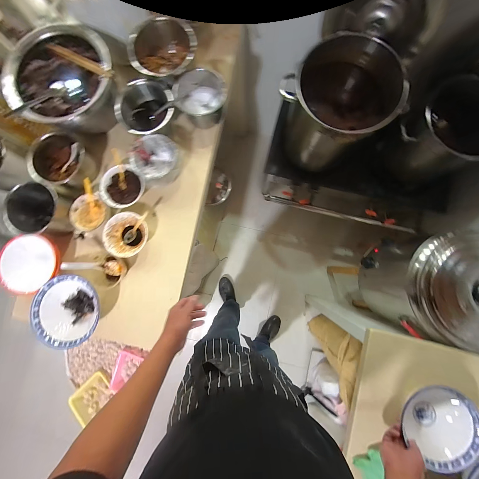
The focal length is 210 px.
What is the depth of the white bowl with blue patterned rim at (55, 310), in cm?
59.9
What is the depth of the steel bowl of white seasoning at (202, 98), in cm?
66.8
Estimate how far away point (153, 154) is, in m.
0.622
